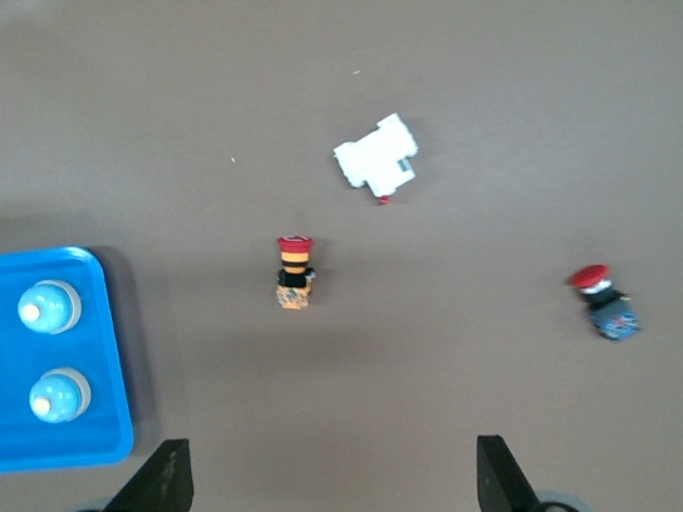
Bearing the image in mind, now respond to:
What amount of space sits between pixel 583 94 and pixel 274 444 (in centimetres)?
52.9

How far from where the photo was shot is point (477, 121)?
1.697 ft

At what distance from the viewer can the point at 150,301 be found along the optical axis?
59.1cm

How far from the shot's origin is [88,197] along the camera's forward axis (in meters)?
0.587

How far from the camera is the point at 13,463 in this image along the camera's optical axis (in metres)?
0.610

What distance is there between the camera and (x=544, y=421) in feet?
1.769

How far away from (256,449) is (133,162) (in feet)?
1.219

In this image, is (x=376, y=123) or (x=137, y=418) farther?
(x=137, y=418)

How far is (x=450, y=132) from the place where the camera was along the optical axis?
52.2 centimetres

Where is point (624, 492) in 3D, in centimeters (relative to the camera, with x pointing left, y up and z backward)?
(-32.8, -27.4, -53.4)

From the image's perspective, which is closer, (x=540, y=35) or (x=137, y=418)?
(x=540, y=35)

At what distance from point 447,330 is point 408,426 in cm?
12.4

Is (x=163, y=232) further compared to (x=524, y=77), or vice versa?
(x=163, y=232)

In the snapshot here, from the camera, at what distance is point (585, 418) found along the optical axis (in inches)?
20.96

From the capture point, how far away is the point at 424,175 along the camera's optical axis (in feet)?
1.740

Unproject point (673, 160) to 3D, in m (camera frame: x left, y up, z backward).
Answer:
(-0.349, 0.101, -0.493)

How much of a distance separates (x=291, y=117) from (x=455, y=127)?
179 mm
